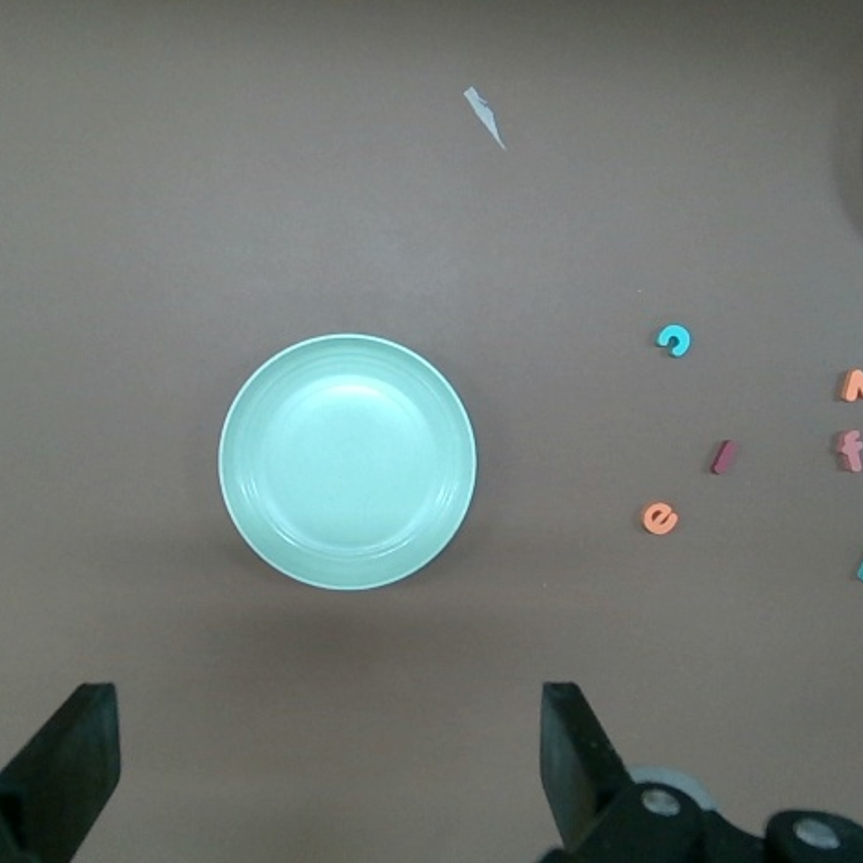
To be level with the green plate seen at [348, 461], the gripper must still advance 40.3 centimetres.
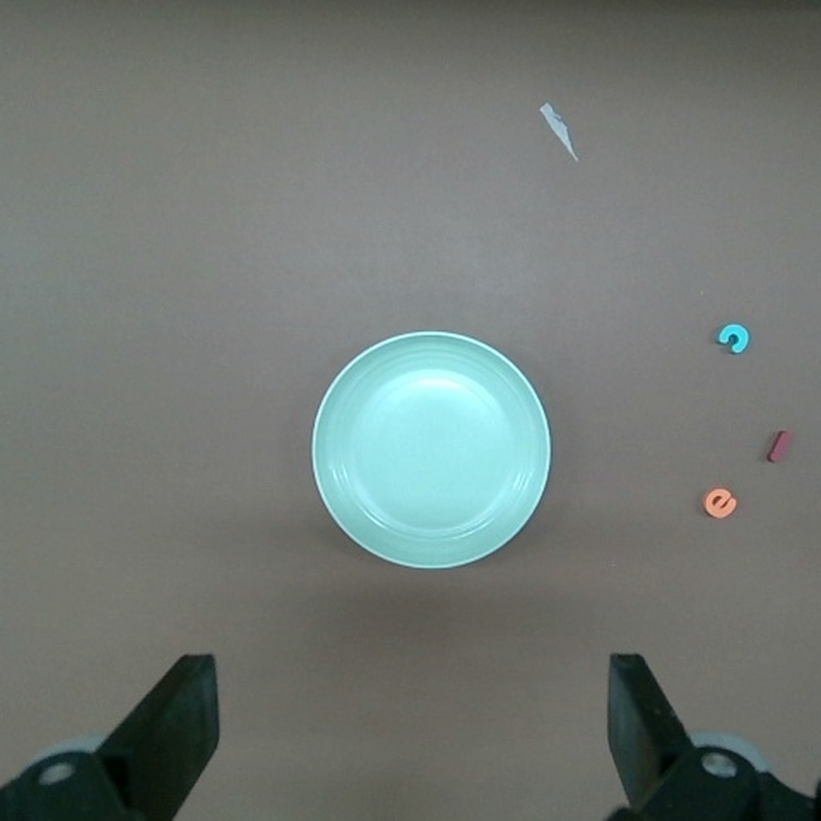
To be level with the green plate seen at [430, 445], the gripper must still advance 40.3 centimetres.
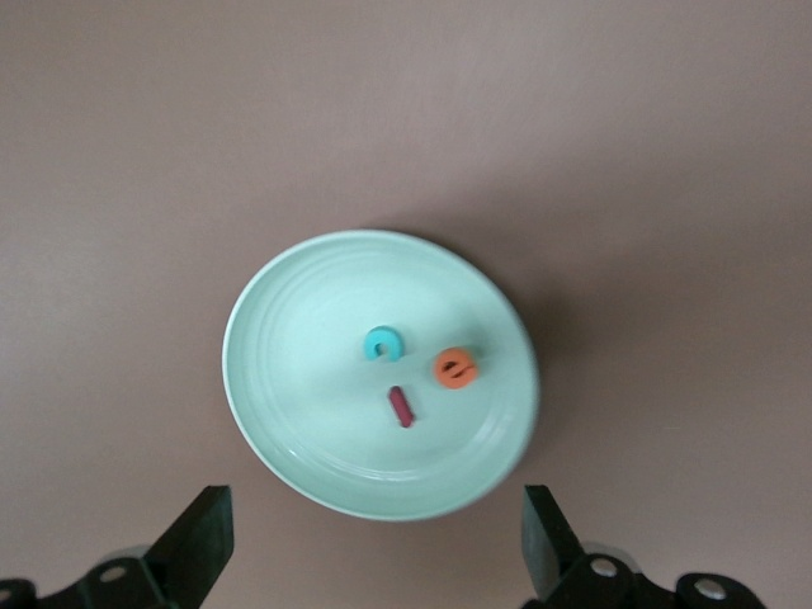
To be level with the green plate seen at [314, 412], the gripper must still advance 16.6 centimetres.
